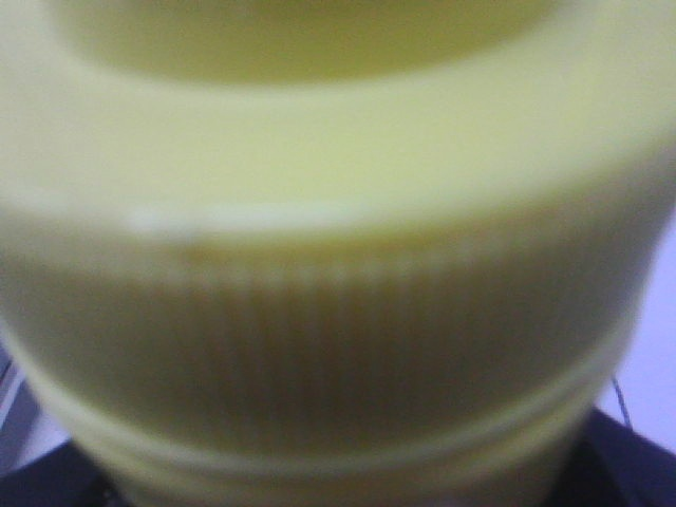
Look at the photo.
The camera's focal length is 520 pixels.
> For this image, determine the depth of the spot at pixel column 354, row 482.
5.5in.
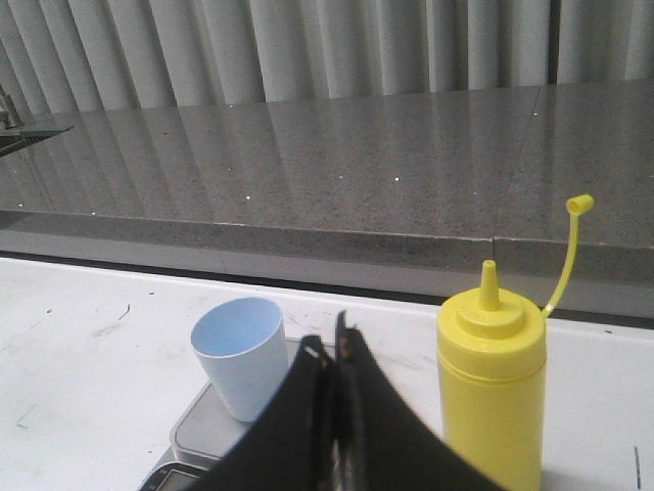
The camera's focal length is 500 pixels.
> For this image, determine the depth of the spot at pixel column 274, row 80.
50.0in.
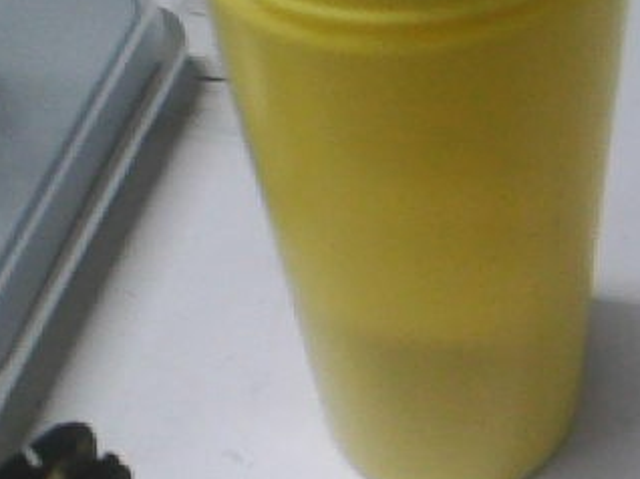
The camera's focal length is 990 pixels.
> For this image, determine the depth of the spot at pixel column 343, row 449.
9.2in.
